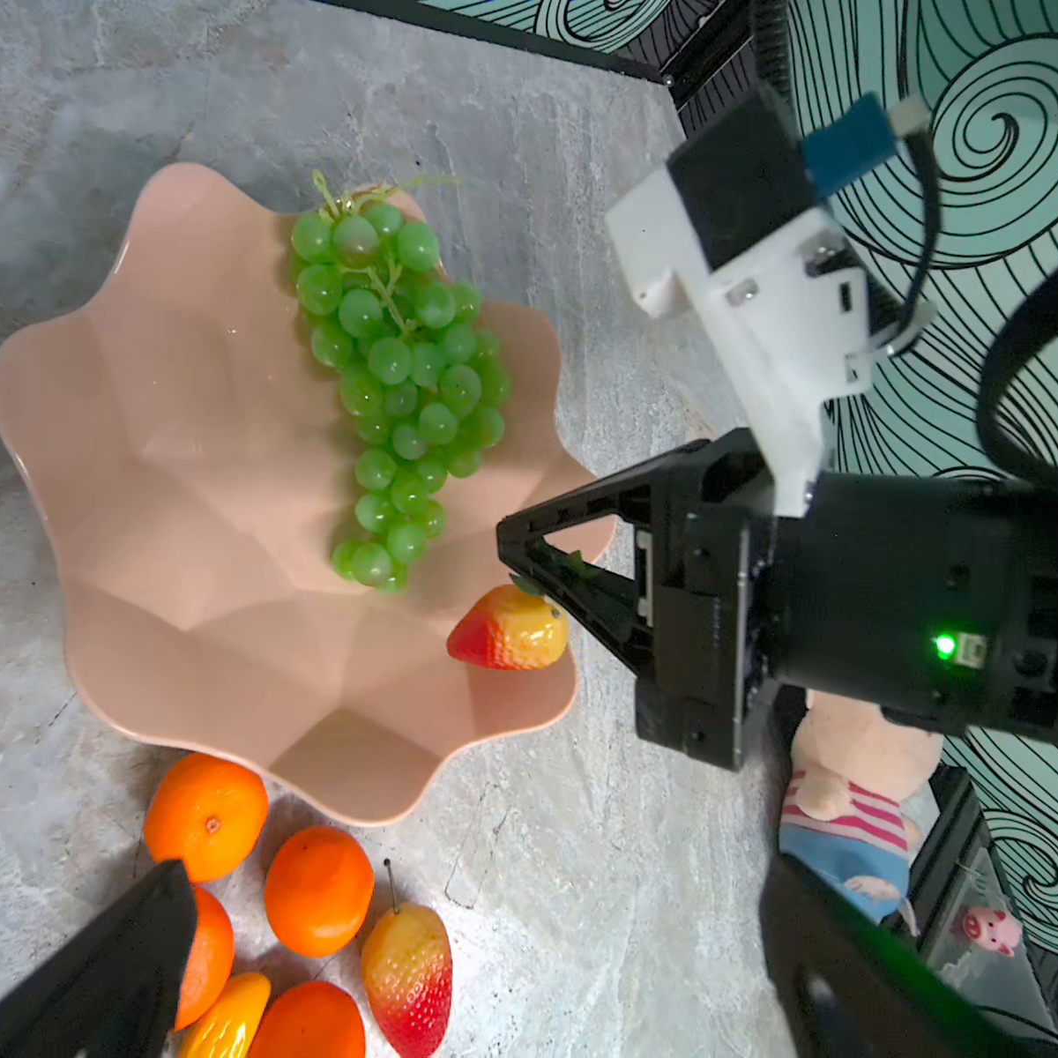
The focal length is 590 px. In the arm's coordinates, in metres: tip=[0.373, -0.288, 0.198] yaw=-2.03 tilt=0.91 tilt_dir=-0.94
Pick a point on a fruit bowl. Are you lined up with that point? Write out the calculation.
Fruit bowl: at (194, 460)
Going straight down, the gripper lands at: (255, 805)
Gap right in the image: about -0.037 m
Gap up in the image: about 0.128 m
Image right, in the arm's axes = (cos(yaw), sin(yaw)) = (cos(-2.03), sin(-2.03)) = (-0.443, -0.896)
Image up, in the arm's axes = (-sin(yaw), cos(yaw)) = (0.896, -0.443)
Move = gap right * image right + gap up * image up = -0.037 * (-0.443, -0.896) + 0.128 * (0.896, -0.443) = (0.131, -0.024) m
Goal = tip + move = (0.373, -0.288) + (0.131, -0.024) = (0.504, -0.312) m
Length of the move = sqrt(0.131^2 + (-0.024)^2) = 0.133 m
Lined up (within 0.02 m)? 0.133 >= 0.02, so no
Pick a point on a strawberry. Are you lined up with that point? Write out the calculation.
Strawberry: at (507, 632)
Going straight down, the gripper lands at: (255, 805)
Gap right in the image: about 0.070 m
Gap up in the image: about 0.057 m
Image right, in the arm's axes = (cos(yaw), sin(yaw)) = (cos(-2.03), sin(-2.03)) = (-0.443, -0.896)
Image up, in the arm's axes = (-sin(yaw), cos(yaw)) = (0.896, -0.443)
Move = gap right * image right + gap up * image up = 0.070 * (-0.443, -0.896) + 0.057 * (0.896, -0.443) = (0.020, -0.088) m
Goal = tip + move = (0.373, -0.288) + (0.020, -0.088) = (0.393, -0.376) m
Length of the move = sqrt(0.020^2 + (-0.088)^2) = 0.090 m
Lined up (within 0.02 m)? 0.090 >= 0.02, so no
